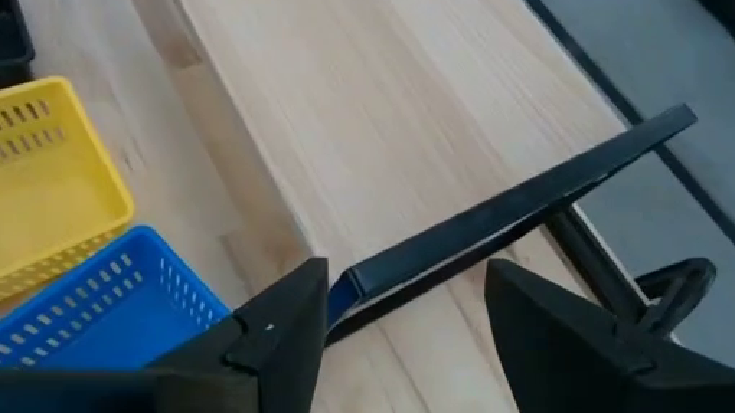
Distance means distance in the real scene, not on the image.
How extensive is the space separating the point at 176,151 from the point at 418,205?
0.221 metres

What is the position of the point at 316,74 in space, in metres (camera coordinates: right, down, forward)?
(-0.025, -0.065, 0.227)

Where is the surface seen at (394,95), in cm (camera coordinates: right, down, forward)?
(1.3, -5.6, 23.4)

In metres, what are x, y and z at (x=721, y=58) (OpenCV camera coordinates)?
(1.649, -0.692, 2.156)

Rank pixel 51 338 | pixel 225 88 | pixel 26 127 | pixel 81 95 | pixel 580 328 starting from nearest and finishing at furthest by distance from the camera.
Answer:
pixel 580 328
pixel 225 88
pixel 51 338
pixel 26 127
pixel 81 95

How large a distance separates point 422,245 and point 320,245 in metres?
0.047

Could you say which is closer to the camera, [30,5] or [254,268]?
[254,268]

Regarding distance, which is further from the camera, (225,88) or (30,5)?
(30,5)

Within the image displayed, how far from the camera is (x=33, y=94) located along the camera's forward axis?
0.943 ft

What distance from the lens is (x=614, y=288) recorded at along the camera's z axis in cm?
38.0

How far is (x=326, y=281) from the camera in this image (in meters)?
0.102

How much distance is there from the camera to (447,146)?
0.228 m

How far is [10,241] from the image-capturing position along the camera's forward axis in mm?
295

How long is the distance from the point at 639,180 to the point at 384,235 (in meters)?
1.747

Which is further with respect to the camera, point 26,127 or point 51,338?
point 26,127

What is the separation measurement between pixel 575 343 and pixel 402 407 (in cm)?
26.9

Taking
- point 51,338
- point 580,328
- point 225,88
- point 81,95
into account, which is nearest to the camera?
point 580,328

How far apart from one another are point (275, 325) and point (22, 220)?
313mm

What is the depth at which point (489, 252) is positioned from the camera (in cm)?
37.6

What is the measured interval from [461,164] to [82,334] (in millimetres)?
248

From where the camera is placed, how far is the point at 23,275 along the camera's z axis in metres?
0.254

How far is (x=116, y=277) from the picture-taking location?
276 mm

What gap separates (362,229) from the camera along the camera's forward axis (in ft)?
0.652
